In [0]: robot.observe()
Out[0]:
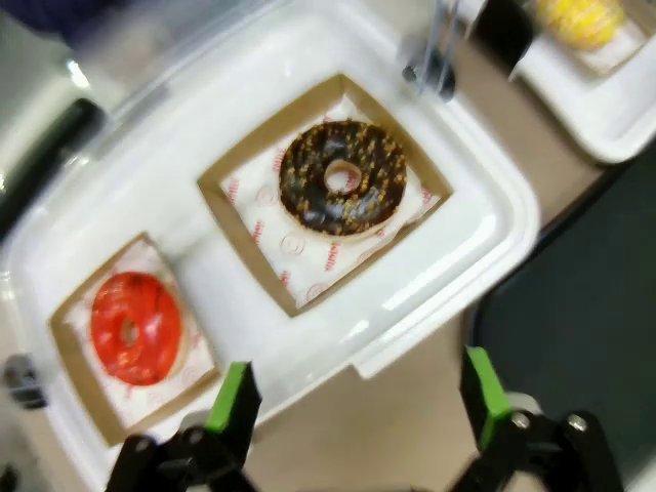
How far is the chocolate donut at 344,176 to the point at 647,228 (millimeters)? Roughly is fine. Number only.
286

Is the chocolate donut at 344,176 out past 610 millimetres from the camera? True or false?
False.

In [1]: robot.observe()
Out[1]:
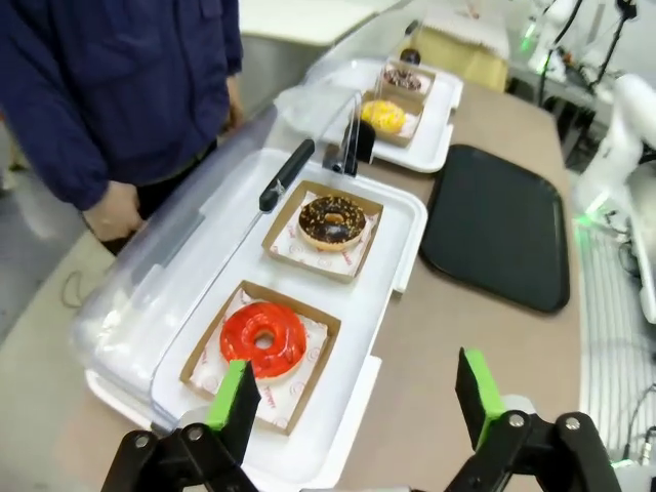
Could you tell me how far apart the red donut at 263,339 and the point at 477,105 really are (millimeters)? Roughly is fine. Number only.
795

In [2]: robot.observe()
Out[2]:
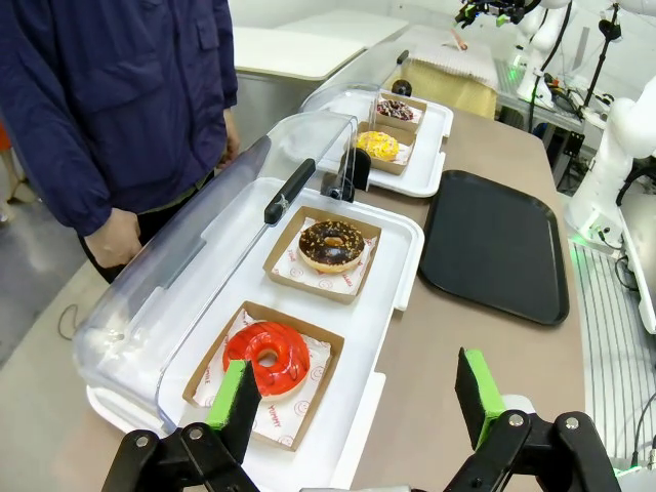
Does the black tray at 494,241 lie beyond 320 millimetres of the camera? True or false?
True.

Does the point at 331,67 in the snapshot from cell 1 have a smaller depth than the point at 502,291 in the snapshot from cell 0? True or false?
False.

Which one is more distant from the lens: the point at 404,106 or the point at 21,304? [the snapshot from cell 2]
point at 21,304

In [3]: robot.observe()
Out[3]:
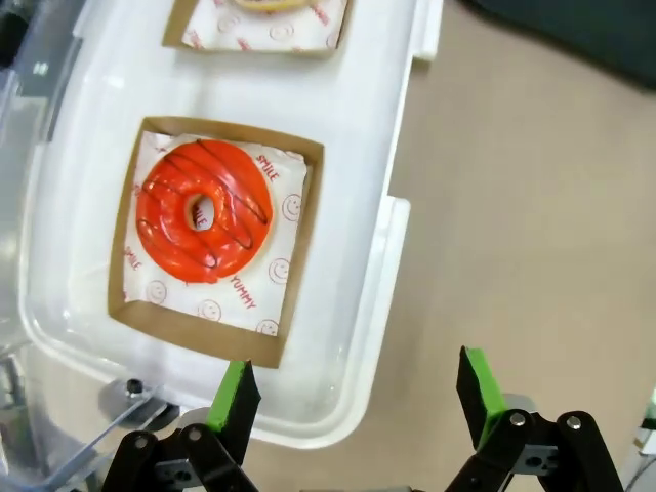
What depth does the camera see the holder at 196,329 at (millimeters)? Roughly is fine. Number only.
246

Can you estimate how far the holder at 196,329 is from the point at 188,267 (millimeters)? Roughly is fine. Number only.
51

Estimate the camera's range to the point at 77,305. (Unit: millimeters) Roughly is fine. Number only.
269

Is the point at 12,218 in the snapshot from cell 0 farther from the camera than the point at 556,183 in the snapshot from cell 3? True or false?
True.

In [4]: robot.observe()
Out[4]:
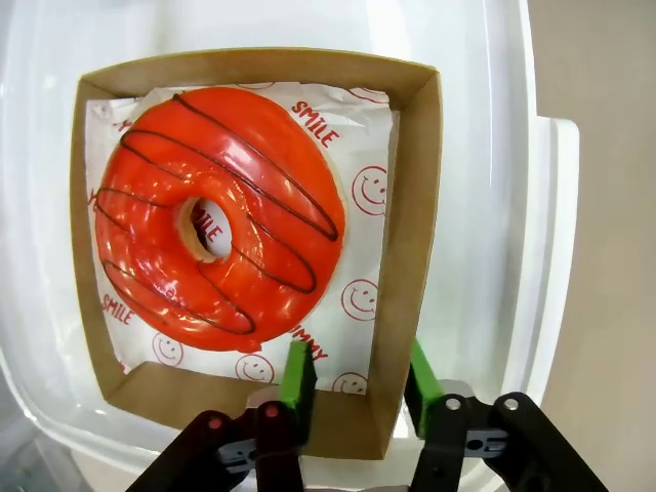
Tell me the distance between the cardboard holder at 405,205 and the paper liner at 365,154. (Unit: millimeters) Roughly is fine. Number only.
22

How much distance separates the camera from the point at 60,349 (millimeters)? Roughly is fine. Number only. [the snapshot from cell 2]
1153

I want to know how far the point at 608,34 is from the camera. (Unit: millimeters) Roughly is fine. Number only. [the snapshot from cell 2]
1108

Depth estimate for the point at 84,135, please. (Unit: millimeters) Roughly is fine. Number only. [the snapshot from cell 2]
470

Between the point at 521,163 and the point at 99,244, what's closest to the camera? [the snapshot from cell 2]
point at 99,244

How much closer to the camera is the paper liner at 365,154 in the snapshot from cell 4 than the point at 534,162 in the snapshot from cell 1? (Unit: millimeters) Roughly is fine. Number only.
610

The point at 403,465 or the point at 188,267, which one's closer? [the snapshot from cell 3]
point at 188,267

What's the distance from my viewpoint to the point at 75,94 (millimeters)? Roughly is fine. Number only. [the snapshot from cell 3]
254

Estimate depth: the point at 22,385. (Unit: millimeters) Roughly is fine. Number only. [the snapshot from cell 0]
242

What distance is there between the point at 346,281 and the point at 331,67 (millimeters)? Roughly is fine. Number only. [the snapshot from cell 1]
381

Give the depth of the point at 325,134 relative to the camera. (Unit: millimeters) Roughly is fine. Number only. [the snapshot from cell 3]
248

